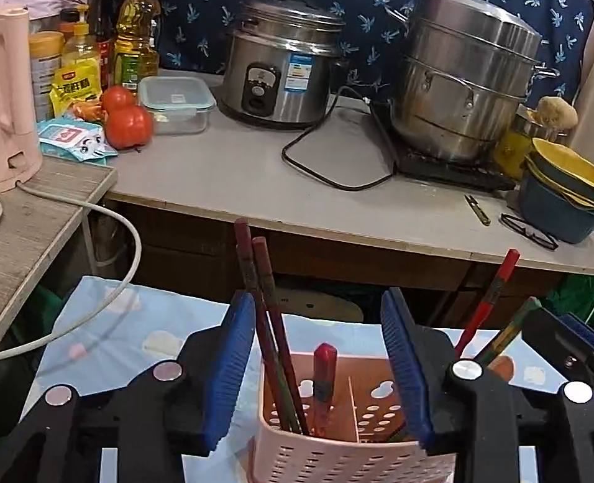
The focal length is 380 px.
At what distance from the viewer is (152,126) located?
63.6 centimetres

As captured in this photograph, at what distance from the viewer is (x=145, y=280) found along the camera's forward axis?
796 millimetres

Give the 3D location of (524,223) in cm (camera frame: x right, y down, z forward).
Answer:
(46.0, -2.6, 68.0)

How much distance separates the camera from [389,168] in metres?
0.75

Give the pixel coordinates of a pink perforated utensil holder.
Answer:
(347,441)

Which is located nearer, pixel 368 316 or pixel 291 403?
pixel 291 403

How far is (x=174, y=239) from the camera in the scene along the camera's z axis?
716 millimetres

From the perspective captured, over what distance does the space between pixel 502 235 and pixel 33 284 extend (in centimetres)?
72.1

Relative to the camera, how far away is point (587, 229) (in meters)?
0.62

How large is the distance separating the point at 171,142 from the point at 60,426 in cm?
66.9

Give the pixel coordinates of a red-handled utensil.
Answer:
[324,384]

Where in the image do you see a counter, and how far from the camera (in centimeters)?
(253,180), 61.7 centimeters

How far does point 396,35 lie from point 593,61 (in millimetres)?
580

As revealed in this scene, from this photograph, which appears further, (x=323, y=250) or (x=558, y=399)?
(x=323, y=250)

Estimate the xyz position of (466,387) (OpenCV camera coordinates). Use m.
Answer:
(0.036, 0.032, 0.072)

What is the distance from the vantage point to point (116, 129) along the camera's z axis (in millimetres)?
584

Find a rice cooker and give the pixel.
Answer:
(281,68)

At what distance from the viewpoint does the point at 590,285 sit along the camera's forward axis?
2.475ft

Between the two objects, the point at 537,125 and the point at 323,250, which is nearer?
the point at 323,250

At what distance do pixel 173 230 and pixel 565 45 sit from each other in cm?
112.2

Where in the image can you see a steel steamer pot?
(465, 74)

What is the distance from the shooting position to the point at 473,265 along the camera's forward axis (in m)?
0.76

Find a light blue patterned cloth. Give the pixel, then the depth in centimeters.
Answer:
(128, 335), 37.9 centimeters
